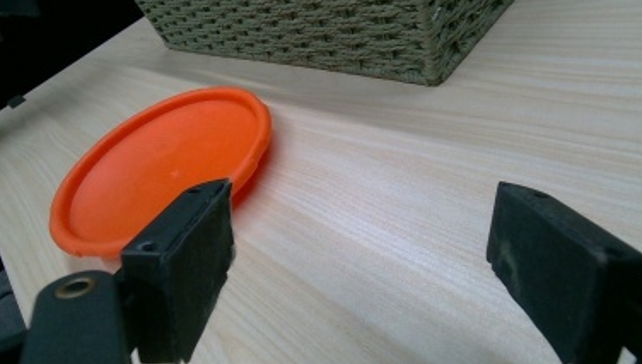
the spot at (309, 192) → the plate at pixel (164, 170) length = 114 mm
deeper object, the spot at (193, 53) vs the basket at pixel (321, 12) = the spot at (193, 53)
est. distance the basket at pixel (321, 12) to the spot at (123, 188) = 175 mm
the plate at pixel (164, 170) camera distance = 253 mm
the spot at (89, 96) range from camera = 446 mm
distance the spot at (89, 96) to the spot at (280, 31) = 298 mm
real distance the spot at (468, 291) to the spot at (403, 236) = 35 mm
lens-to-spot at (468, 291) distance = 137 mm
